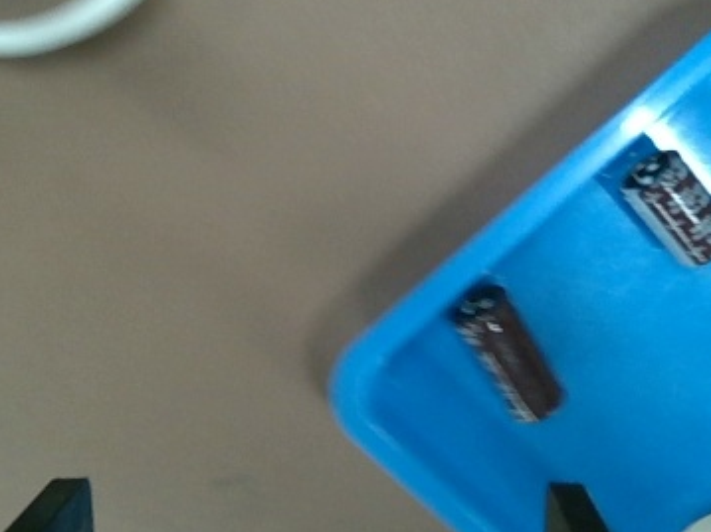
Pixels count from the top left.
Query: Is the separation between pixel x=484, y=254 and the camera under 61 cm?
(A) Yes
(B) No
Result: A
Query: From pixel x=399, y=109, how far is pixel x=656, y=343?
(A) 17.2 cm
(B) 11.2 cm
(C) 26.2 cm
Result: A
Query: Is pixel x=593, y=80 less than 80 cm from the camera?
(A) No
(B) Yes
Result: B
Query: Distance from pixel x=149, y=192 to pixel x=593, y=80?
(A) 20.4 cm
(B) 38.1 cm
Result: A
